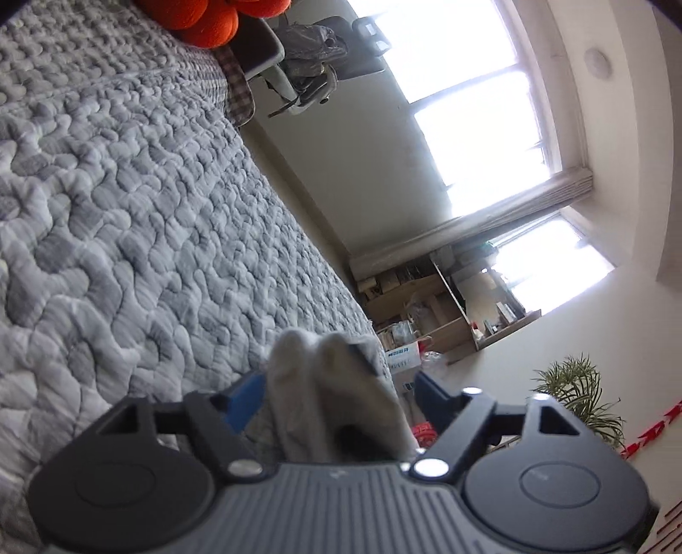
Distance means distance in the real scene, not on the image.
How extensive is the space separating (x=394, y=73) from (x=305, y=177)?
103.8 centimetres

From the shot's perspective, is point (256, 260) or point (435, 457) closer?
point (435, 457)

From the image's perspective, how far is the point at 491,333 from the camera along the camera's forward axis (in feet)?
6.941

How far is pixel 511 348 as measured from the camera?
76.77 inches

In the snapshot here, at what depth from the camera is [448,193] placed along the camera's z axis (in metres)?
2.437

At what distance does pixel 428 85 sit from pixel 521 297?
1.820 meters

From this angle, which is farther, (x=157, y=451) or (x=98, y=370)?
(x=98, y=370)

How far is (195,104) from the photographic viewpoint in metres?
0.263

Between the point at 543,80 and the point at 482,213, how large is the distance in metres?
1.309

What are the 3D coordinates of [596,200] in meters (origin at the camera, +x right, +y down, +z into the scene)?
(2.501, -0.971, 2.213)

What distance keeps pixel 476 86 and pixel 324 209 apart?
1602 millimetres

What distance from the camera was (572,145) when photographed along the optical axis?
203.0 centimetres

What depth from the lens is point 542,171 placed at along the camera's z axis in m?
2.362

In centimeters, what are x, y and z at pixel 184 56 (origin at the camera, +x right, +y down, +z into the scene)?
(-22.7, -36.1, 32.8)

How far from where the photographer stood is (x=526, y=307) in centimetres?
223.6

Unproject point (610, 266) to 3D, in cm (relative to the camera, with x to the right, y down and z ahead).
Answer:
(233.5, -28.7, 197.1)

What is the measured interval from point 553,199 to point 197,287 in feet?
10.027

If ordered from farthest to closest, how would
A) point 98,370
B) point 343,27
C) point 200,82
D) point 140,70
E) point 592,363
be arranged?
point 592,363 → point 343,27 → point 200,82 → point 140,70 → point 98,370

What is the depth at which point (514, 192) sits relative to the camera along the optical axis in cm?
235.3

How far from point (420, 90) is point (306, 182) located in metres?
1.118

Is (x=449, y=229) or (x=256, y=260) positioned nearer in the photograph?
(x=256, y=260)

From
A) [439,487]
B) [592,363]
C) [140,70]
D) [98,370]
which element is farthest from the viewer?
[592,363]

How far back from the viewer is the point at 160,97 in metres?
0.208
